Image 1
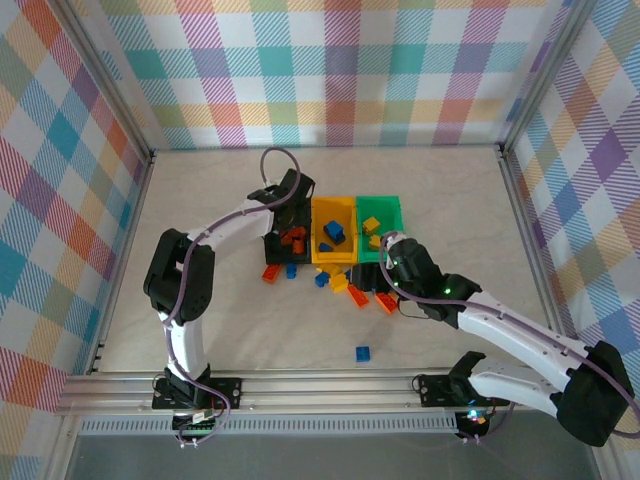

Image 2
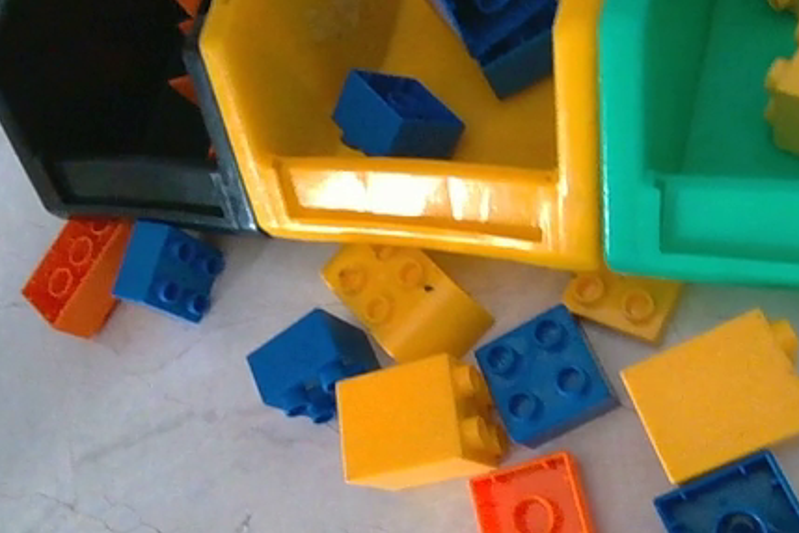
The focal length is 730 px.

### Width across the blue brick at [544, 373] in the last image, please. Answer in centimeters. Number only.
3.2

